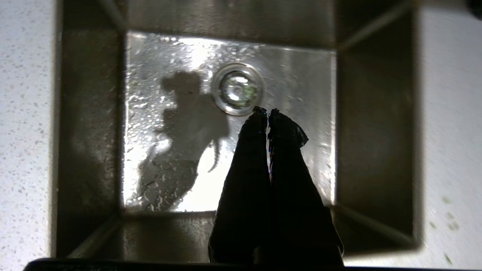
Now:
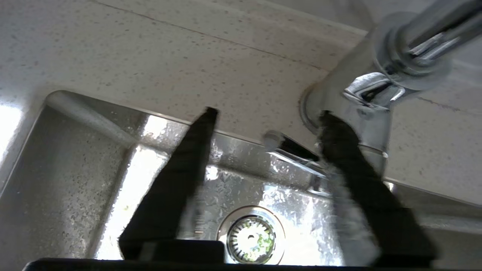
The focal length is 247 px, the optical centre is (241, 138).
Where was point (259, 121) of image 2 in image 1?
out of view
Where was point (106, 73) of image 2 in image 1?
out of view
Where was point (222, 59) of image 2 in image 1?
out of view
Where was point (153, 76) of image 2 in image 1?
out of view
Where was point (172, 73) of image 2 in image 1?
out of view
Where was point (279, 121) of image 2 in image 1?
out of view
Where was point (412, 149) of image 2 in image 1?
out of view
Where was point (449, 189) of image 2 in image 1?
out of view
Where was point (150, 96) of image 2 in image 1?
out of view
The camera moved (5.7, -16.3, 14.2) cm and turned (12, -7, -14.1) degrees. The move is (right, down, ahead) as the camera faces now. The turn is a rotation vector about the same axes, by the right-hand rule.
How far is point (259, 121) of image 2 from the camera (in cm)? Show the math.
In image 1: out of view, so can't triangulate
Depth by eye ~ 24.6 cm
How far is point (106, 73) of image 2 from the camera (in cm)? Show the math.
In image 1: out of view, so can't triangulate
Depth by eye ~ 24.1 cm
